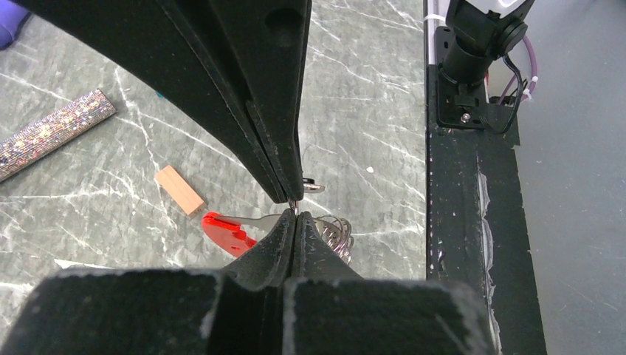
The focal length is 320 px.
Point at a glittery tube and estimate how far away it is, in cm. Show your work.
Location: (61, 126)
Edges: (42, 119), (58, 147)
Size in the image = √((58 - 42)² + (147 - 119)²) = 32 px
True size ≈ 4.0 cm
Depth = focal length × true size / size in the image = 320 × 4.0 / 32 = 40.0 cm
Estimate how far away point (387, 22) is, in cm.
54.7
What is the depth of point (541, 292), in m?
0.350
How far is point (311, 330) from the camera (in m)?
0.031
